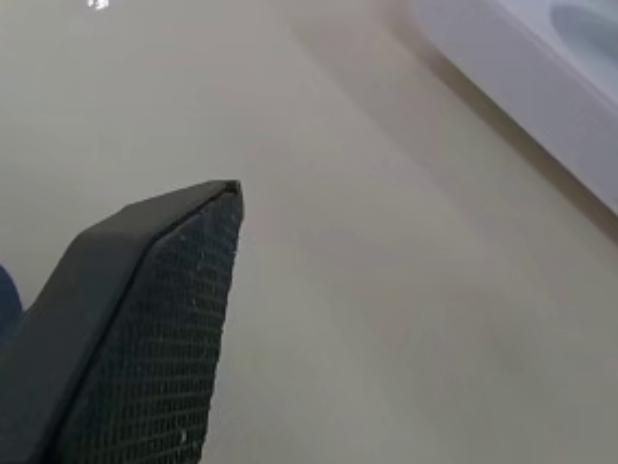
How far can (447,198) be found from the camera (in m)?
0.199

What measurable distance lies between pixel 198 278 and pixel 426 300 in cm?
9.5

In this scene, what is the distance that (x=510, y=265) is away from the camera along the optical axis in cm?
19.1

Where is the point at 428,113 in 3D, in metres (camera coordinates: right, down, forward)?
(0.031, -0.031, 0.218)

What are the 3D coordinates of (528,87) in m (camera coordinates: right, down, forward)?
(0.055, -0.036, 0.208)

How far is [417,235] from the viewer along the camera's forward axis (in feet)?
0.624

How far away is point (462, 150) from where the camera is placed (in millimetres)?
212

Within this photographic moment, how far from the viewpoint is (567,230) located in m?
0.201

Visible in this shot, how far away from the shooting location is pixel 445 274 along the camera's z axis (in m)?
0.184

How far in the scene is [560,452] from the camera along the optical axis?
162 millimetres

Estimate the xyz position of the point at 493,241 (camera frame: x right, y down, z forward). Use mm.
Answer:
(42, 2, 194)

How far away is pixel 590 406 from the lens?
0.560 feet

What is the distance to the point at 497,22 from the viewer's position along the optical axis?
209mm
